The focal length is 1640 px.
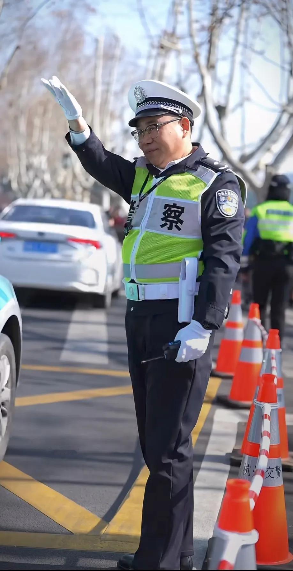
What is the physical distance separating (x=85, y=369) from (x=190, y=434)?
8.96 metres

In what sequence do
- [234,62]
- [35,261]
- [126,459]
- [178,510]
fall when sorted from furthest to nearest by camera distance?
[234,62] > [35,261] > [126,459] > [178,510]

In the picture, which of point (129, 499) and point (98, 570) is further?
point (129, 499)

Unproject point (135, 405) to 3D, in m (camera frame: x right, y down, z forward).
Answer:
(-0.05, 0.50, 6.85)

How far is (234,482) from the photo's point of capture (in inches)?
197

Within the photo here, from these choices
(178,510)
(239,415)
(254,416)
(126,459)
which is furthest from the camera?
(239,415)

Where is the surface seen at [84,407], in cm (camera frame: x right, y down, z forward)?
(-47, 93, 1255)

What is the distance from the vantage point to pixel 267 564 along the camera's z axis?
6977 millimetres

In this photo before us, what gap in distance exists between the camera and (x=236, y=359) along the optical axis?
1566 cm

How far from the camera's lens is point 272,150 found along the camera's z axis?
152 ft

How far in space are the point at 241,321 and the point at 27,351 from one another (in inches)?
100

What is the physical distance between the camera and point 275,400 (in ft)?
25.1

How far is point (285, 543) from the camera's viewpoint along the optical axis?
7148mm

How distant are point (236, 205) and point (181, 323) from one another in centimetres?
51

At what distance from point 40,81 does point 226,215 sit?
1863 millimetres

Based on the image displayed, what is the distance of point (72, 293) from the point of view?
28.6 meters

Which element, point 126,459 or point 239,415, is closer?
point 126,459

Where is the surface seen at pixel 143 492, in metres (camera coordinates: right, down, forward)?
(-0.02, 1.10, 8.77)

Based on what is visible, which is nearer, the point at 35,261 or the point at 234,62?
the point at 35,261

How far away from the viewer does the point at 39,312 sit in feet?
75.8

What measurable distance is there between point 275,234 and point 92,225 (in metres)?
8.16

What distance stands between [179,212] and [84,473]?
3.33 metres

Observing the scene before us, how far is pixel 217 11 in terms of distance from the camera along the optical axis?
33656 mm
